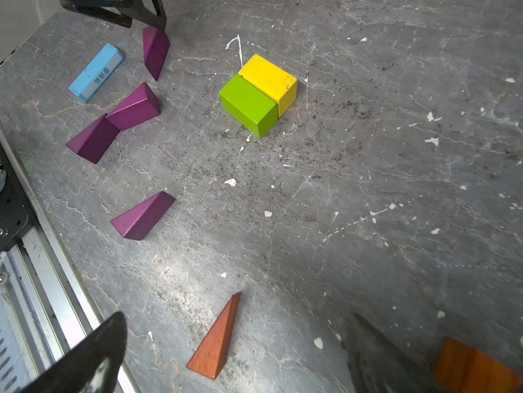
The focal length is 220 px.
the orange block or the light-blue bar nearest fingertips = orange block
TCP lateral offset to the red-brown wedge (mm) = 19 left
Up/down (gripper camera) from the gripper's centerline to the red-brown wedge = down
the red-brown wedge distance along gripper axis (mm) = 46
